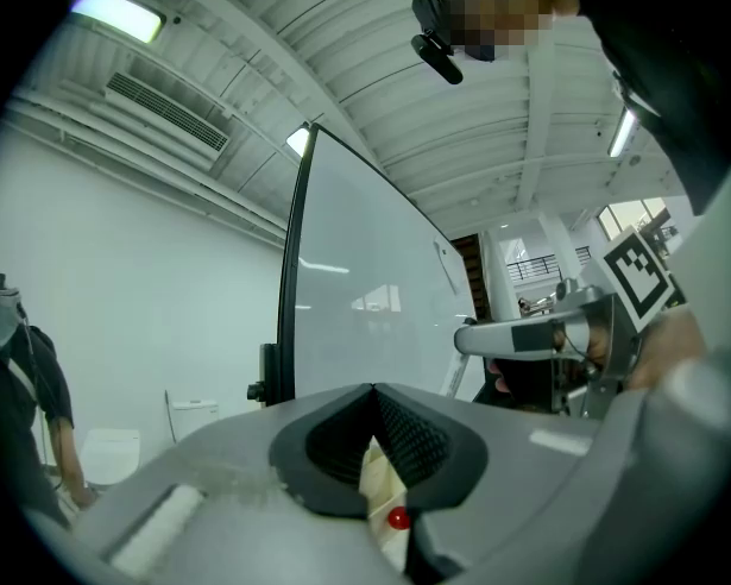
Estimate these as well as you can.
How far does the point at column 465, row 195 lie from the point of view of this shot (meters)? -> 2.029 meters
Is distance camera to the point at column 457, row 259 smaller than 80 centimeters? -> No
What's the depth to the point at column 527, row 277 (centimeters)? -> 453.9 centimeters
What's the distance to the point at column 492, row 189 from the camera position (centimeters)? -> 189.4 centimeters
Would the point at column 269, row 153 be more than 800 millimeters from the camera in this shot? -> Yes
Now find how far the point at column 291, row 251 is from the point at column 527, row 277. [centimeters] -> 675.7 centimeters
